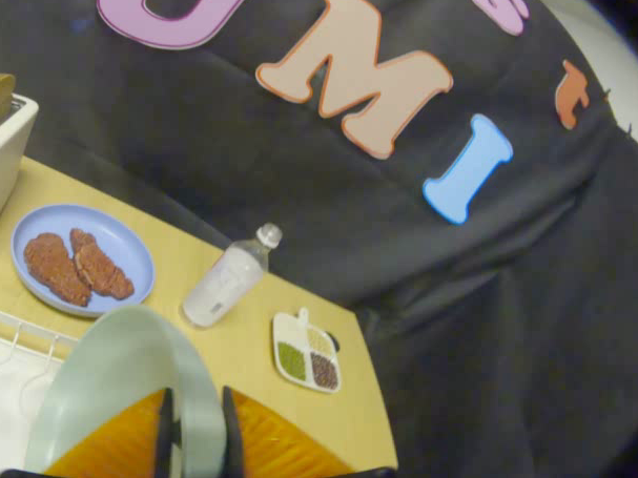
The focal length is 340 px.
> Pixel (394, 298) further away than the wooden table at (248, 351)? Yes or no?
Yes.
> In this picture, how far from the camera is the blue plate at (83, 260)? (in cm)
I'd estimate 36.9 cm.
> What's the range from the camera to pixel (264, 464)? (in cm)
It's 7.9 cm away.
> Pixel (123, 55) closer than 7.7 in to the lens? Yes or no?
No.
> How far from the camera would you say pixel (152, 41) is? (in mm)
The camera is 485 mm from pixel (152, 41).
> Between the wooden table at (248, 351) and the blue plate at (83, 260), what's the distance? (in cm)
It's about 29.0 cm.
